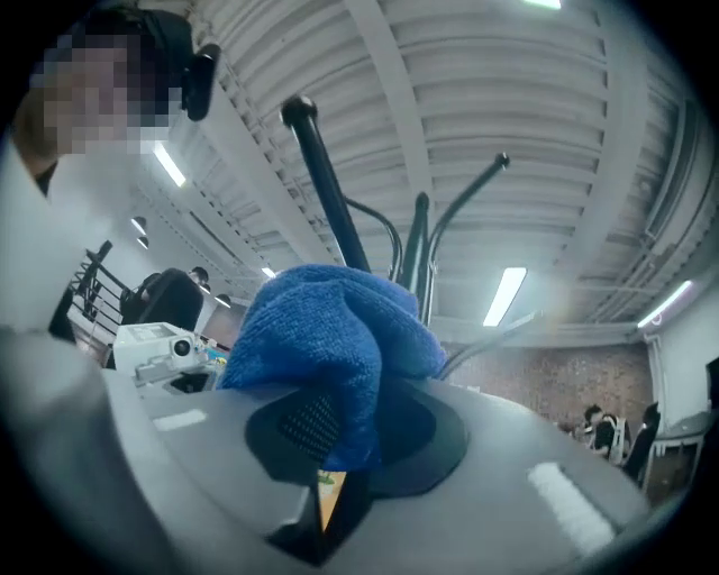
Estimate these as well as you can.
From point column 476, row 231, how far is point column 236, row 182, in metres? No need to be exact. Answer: 3.14 m.
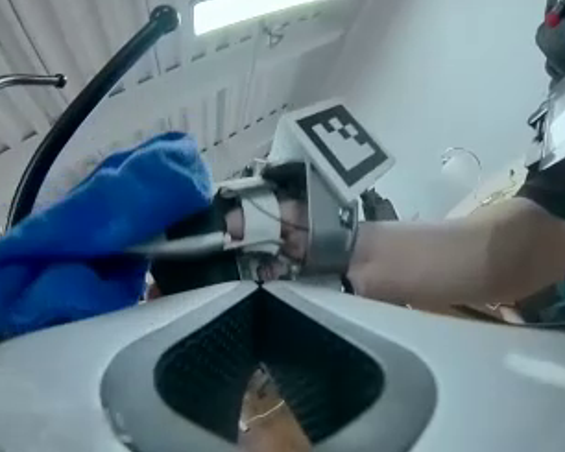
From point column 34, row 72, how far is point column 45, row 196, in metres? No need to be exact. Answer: 1.51 m.
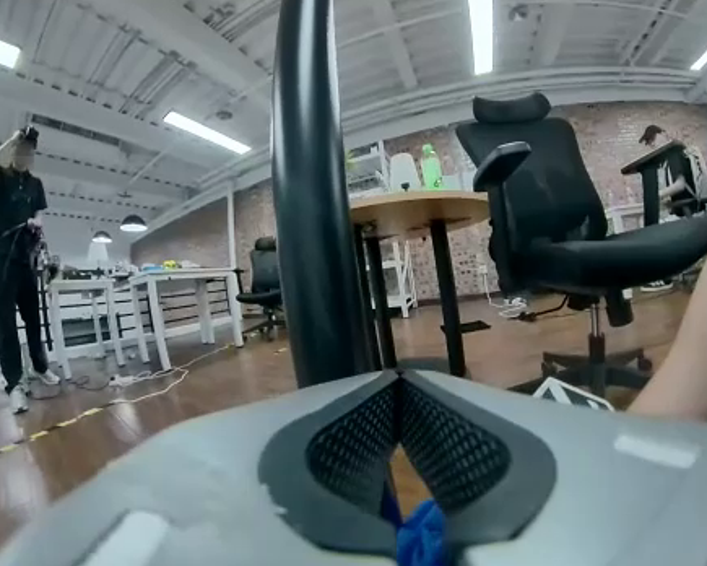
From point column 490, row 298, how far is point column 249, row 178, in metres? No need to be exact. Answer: 4.42 m.
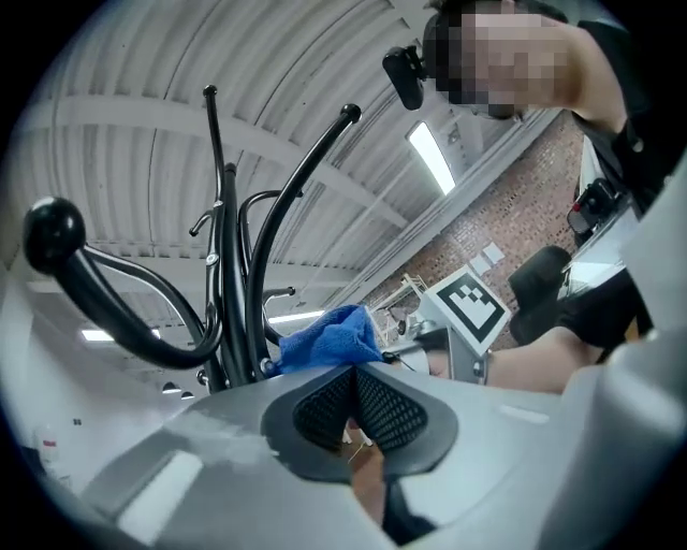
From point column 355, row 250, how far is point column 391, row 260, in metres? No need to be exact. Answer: 0.78 m.
